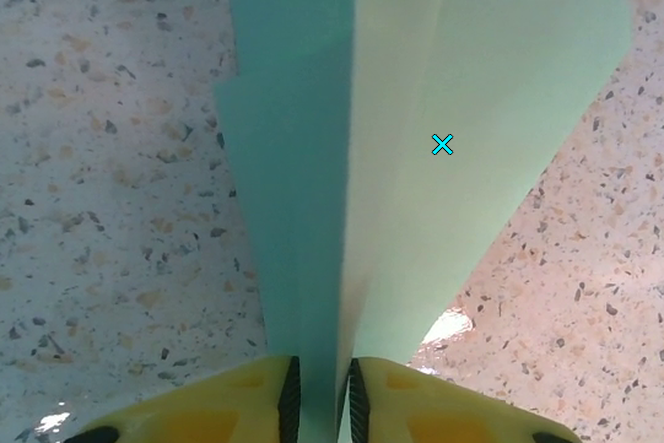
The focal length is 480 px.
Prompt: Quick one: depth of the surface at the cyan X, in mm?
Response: 109 millimeters.

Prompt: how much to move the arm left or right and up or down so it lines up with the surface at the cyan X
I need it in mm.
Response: Right: 26 millimeters and up: 35 millimeters.

